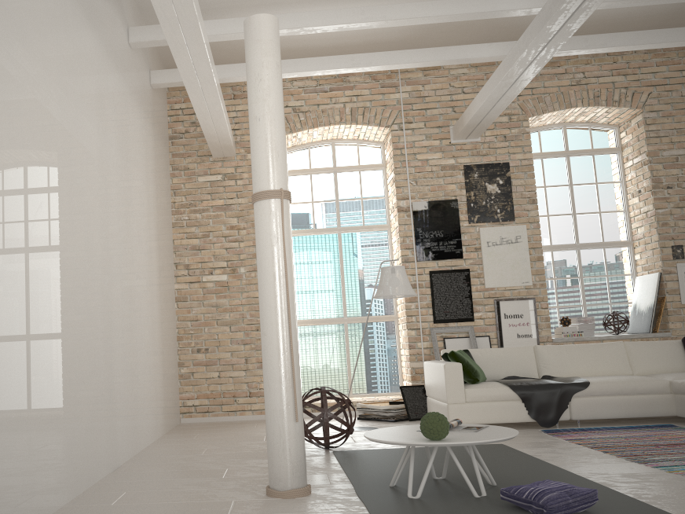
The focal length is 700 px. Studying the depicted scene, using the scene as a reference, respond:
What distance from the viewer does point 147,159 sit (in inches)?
301

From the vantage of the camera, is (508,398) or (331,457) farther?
(508,398)

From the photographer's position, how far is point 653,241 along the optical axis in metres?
9.73

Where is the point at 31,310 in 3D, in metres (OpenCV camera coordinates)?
(-1.77, 0.30, 3.79)

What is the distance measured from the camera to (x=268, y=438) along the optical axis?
4348 millimetres

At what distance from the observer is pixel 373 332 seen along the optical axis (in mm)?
9889

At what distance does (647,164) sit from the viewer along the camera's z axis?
386 inches

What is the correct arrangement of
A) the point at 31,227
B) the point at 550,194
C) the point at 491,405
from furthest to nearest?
the point at 550,194 → the point at 491,405 → the point at 31,227

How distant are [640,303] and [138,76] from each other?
23.0 ft

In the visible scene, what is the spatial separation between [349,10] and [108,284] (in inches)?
147

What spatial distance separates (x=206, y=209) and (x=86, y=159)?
4.10 metres

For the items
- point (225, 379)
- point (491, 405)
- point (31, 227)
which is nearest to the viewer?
point (31, 227)

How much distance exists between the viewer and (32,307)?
3.80 m

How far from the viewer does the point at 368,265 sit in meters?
10.0

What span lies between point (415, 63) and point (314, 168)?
7.64ft

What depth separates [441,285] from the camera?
9316mm

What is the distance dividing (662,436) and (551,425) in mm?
982

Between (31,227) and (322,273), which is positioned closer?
(31,227)

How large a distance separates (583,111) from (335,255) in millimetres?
3788

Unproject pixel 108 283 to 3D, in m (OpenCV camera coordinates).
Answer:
(-1.92, 0.22, 5.56)

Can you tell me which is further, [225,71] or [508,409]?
[225,71]

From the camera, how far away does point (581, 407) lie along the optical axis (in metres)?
7.14

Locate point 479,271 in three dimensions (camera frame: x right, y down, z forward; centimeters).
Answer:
(173, 19, 941)
